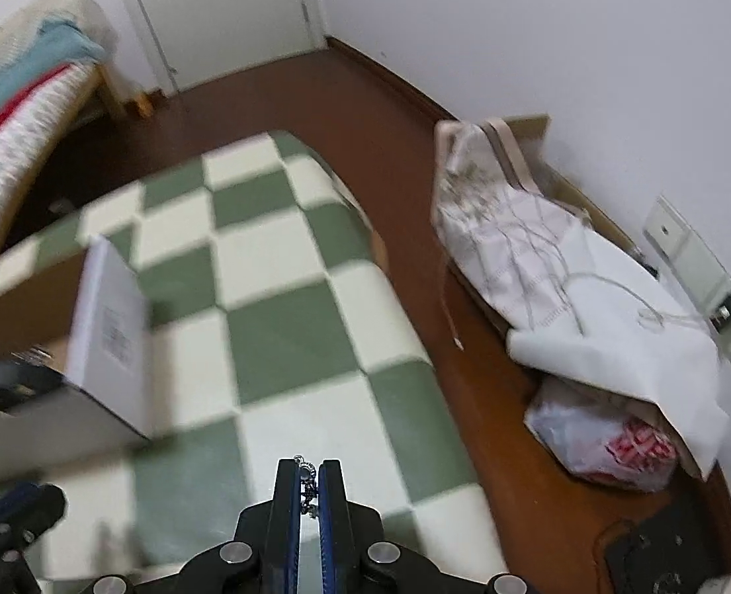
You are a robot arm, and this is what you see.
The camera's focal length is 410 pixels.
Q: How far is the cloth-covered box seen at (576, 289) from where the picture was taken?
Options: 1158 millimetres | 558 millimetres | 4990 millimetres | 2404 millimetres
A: 558 millimetres
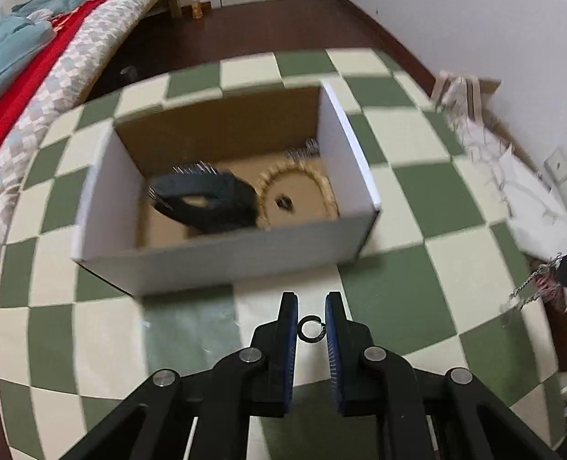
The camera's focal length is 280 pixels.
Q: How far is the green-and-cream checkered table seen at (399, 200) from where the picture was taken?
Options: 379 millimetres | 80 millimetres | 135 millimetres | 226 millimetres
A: 226 millimetres
